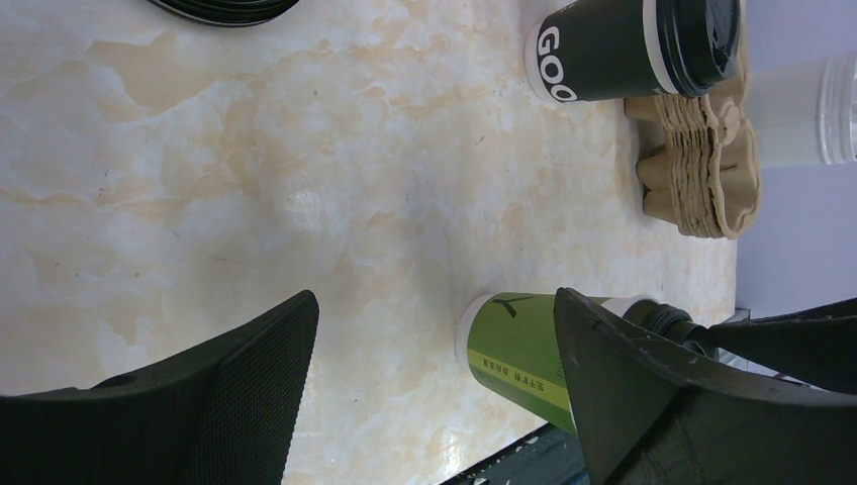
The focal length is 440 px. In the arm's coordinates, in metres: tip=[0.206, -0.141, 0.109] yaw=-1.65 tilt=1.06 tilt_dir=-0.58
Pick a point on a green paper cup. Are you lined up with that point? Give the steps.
Green paper cup: at (507, 351)
Where the gripper would land if it went straight down: (309, 279)
Offset right in the picture ≈ 0.105 m
Offset up in the picture ≈ -0.045 m
Picture right, in the arm's axes = (cos(yaw), sin(yaw)) = (cos(-1.65), sin(-1.65)) = (-0.079, -0.997)
Picture up, in the arm's axes = (-sin(yaw), cos(yaw)) = (0.997, -0.079)
Move = offset right · picture right + offset up · picture up = 0.105 · (-0.079, -0.997) + (-0.045) · (0.997, -0.079) = (-0.053, -0.101) m
Target = tip + move = (0.206, -0.141) + (-0.053, -0.101) = (0.153, -0.242) m
Distance to move = √((-0.053)² + (-0.101)²) = 0.114 m
Lined up (within 0.02 m)? 0.114 ≥ 0.02, so no
